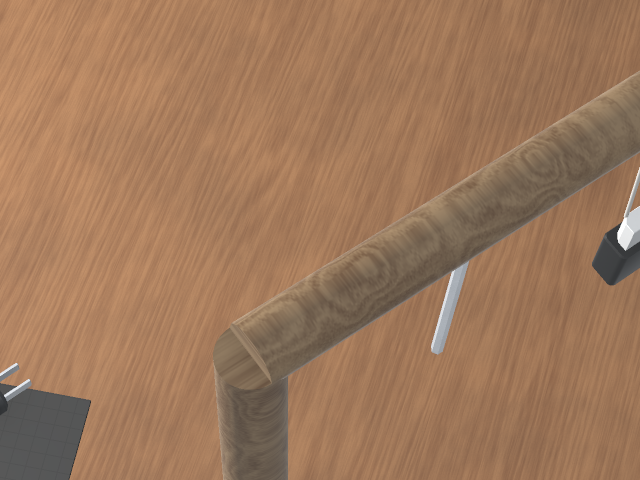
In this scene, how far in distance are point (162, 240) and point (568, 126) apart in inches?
20.39

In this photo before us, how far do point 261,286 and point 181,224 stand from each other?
6.4 centimetres

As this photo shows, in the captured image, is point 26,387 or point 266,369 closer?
point 266,369

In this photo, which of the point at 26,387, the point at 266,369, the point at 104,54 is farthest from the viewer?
the point at 104,54

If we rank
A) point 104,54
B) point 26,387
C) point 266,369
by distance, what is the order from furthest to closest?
point 104,54, point 26,387, point 266,369

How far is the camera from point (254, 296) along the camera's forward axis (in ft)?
3.522

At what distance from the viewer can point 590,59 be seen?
1.160m

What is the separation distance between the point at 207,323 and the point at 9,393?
12.2 centimetres

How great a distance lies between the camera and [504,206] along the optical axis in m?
0.591

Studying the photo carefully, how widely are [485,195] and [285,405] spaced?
9.5 centimetres

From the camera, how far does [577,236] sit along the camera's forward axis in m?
1.097

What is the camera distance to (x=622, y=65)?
1.158 meters

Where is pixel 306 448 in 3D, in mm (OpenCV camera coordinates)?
(-8, 118, 1027)

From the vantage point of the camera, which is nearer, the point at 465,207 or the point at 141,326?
the point at 465,207

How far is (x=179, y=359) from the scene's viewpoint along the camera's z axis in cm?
105.3

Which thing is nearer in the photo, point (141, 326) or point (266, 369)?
point (266, 369)

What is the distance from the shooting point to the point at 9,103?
113.7 cm

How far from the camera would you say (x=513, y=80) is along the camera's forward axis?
45.31 inches

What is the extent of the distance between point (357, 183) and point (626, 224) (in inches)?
16.84

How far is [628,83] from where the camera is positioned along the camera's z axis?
2.020ft

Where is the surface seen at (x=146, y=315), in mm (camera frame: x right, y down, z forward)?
(-102, 44, 1066)

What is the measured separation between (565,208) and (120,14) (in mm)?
312

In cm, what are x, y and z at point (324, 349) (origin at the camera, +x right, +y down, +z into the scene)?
(0.1, 3.5, 57.6)
